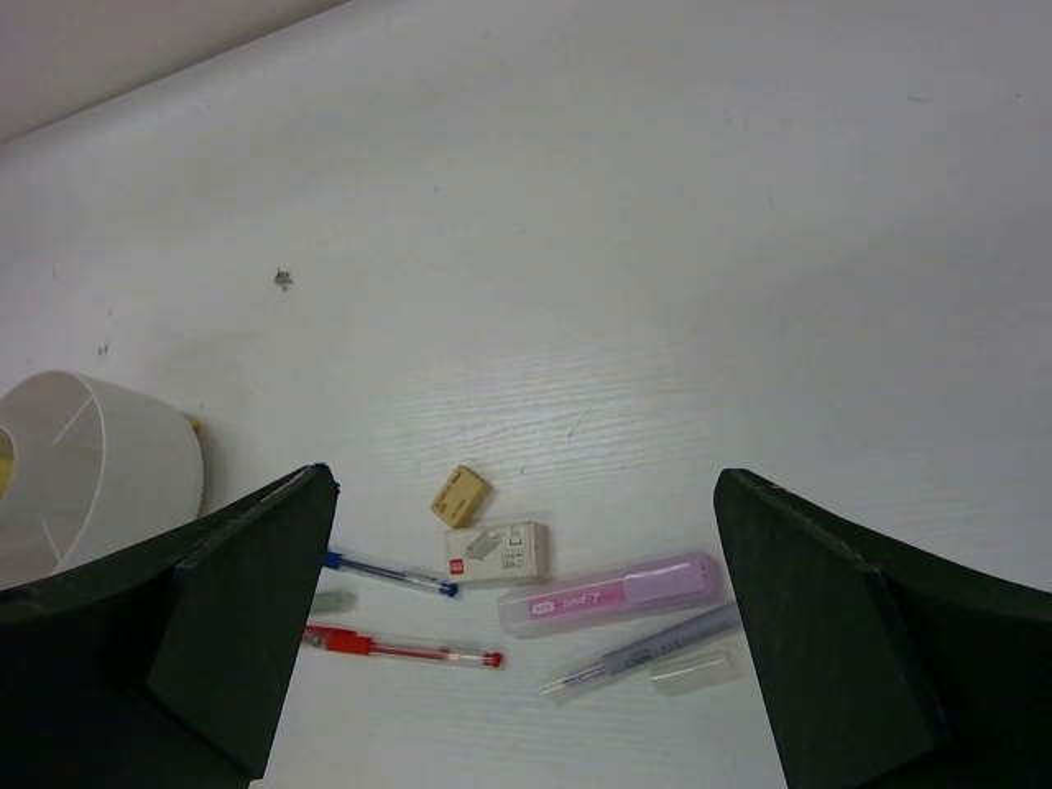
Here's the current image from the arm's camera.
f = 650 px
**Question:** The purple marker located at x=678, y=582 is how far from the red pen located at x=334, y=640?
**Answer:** approximately 0.212 m

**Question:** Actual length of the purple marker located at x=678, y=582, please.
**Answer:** approximately 0.117 m

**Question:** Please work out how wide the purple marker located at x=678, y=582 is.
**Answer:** approximately 0.023 m

